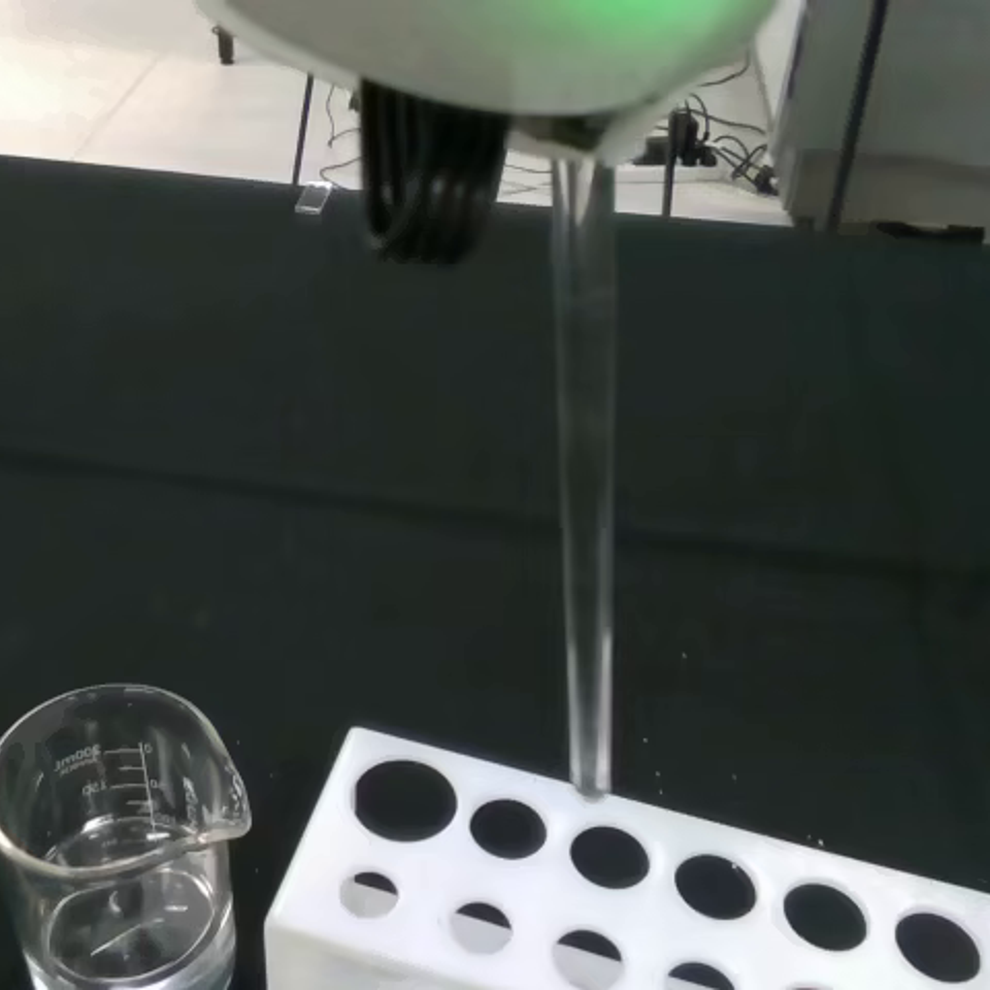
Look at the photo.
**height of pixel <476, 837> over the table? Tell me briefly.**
Measured up from the table, pixel <476, 837> is at 8.0 centimeters.

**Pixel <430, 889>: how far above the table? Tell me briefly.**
Measured up from the table, pixel <430, 889> is at 8.8 centimeters.

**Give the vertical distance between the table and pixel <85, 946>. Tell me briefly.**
Pixel <85, 946> is 5.1 centimeters above the table.

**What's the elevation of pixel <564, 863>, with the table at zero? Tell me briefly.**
Relative to the table, the height of pixel <564, 863> is 8.9 centimeters.

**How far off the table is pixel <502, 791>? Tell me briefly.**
Relative to the table, the height of pixel <502, 791> is 8.7 centimeters.

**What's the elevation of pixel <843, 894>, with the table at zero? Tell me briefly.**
Measured up from the table, pixel <843, 894> is at 8.6 centimeters.

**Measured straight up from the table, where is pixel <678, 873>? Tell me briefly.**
Measured up from the table, pixel <678, 873> is at 8.1 centimeters.

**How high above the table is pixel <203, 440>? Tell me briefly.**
Relative to the table, the height of pixel <203, 440> is 0.0 centimeters.

